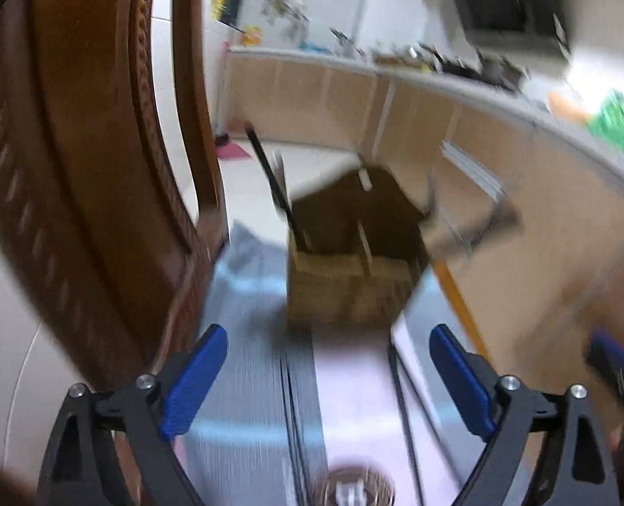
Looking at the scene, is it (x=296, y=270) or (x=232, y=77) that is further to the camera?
(x=232, y=77)

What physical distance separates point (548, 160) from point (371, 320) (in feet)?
2.04

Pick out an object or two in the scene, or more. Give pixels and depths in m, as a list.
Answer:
- holder (349,280): 0.257 m

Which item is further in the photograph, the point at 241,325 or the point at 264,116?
the point at 264,116

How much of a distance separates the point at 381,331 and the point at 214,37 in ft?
6.12

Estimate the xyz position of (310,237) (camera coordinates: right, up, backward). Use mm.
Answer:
(-2, 16, -278)

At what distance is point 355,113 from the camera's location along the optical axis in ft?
6.21

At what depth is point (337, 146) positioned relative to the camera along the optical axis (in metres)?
2.05

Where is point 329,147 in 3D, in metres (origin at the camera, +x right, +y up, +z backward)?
(0.135, 0.838, -2.051)

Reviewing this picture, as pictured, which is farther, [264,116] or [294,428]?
[264,116]

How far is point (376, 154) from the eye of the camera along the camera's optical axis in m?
1.72

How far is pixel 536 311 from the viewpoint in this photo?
1.635ft

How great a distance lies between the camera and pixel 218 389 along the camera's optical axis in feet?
0.81

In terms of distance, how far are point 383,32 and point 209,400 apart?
2.50 metres

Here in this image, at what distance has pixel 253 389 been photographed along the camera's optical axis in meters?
0.26

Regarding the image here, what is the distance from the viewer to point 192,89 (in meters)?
0.24

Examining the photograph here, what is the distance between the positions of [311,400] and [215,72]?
1.96 metres

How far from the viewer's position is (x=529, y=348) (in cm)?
50.0
